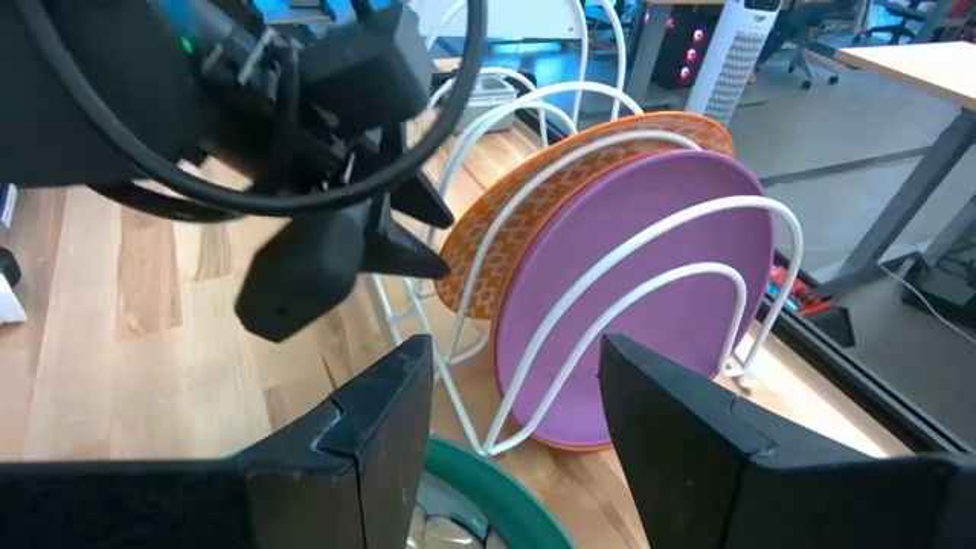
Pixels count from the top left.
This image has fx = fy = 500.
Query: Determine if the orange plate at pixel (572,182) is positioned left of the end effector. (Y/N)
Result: N.
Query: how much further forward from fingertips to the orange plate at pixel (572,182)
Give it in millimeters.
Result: Roughly 161 mm.
